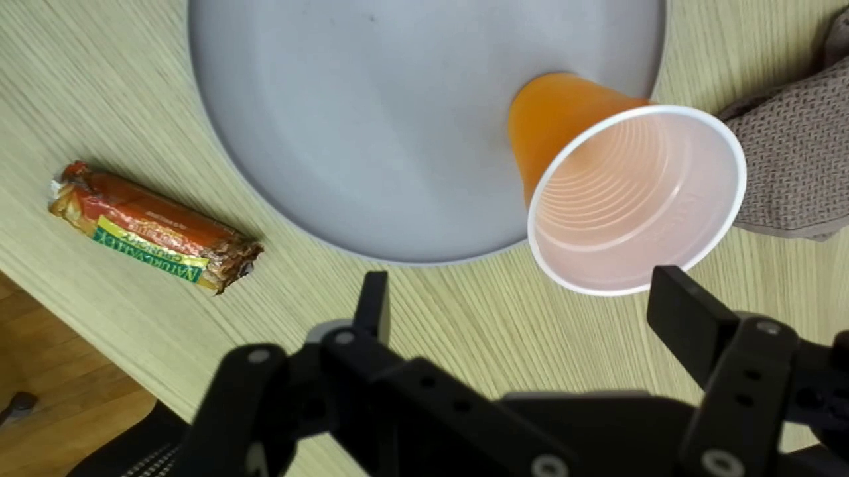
Flicking between left and right images of a stereo camera here, which would appear to jump less: the red-orange snack bar or the orange cup?
Answer: the red-orange snack bar
To crop the red-orange snack bar out of this picture while leaving the orange cup in, which edge, right or left, should the crop come from?
Answer: left
Rebuilding this photo as paper cutout layers, should the red-orange snack bar be placed behind the orange cup?
Answer: yes
Which side should I shove the brown cloth at <796, 152> from, left or right, so it slides out of the frame across the more distant side edge?
Answer: right
Which way should a virtual pan shift the view, right or left, so that the brown cloth at <796, 152> drifts toward the edge?
Answer: left
From the camera's view, which side of the orange cup faces away from the red-orange snack bar, right or left, so a sideways reach there won't hit the red-orange snack bar?
Answer: right
